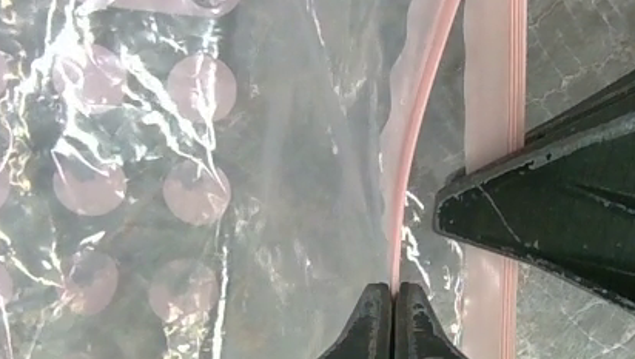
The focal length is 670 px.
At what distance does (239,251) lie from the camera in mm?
292

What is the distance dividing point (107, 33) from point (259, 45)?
63 millimetres

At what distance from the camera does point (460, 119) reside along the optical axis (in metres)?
0.301

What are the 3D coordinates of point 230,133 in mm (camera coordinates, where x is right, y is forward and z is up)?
(-36, 297, 20)

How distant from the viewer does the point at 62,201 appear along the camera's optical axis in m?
0.291

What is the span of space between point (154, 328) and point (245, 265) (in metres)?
0.046

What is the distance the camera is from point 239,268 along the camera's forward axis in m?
0.291

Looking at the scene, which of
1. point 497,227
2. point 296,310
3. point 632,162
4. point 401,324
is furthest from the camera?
point 296,310

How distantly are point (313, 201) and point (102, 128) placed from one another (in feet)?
0.305

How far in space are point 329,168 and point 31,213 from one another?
0.123 meters

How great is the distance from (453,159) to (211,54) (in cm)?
11.6

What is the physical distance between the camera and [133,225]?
0.291 metres

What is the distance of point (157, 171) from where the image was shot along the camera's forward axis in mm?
294

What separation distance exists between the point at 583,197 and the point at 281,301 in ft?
0.552

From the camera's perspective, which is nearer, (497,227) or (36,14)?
(497,227)

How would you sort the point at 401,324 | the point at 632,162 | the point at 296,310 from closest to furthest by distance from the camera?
the point at 401,324 → the point at 632,162 → the point at 296,310

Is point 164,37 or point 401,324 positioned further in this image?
point 164,37

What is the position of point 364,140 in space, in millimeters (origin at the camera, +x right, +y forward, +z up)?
(21, 294, 17)

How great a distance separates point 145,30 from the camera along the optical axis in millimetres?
299

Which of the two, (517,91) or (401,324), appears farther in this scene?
(517,91)

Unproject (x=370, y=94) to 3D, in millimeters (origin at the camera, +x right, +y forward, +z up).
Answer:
(24, 297, 37)

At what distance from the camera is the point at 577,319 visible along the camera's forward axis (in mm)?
297

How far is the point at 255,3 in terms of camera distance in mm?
302
